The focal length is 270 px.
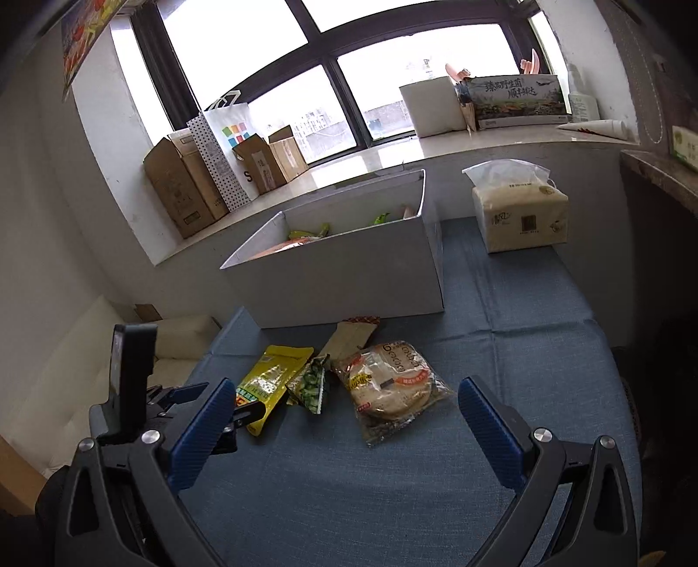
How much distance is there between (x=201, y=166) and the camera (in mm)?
763

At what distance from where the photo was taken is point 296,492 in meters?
0.188

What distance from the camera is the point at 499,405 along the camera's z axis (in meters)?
0.080

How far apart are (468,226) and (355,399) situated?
0.360 metres

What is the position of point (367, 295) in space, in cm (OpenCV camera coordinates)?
(2.7, -0.8, 31.0)

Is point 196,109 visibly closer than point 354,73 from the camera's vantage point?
No

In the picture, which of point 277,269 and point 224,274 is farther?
point 224,274

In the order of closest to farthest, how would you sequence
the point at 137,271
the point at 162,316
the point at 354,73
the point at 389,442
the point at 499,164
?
the point at 389,442 → the point at 499,164 → the point at 354,73 → the point at 137,271 → the point at 162,316

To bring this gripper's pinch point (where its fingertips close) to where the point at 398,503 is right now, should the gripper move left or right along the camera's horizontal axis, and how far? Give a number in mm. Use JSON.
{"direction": "right", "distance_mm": 39}

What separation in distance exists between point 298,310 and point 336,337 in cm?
8.2

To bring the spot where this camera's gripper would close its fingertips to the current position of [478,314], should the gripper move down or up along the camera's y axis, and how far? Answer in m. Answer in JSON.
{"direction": "up", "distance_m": 0.023}

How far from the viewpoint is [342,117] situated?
2.819 ft

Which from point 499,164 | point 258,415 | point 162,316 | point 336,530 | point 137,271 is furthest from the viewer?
point 162,316

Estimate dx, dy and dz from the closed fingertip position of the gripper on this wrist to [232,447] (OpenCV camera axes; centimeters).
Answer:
(-8.7, 7.5, 4.3)

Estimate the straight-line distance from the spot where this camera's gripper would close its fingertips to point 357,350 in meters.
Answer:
0.158

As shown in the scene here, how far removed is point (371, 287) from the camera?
29.9 cm

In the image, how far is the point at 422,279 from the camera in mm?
275

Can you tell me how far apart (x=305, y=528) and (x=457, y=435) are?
0.476ft

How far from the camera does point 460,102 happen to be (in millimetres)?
547

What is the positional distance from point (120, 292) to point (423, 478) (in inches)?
60.34

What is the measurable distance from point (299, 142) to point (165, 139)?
0.544 metres

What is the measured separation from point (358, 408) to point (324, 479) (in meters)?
0.071

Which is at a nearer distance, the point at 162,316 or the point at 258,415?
the point at 258,415

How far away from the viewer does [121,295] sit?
3.477 ft

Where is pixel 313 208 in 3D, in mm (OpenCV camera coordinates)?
(-57, -174, 475)

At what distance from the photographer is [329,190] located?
497 millimetres

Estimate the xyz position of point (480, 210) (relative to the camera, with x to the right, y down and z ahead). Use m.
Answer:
(0.194, -0.130, 0.332)
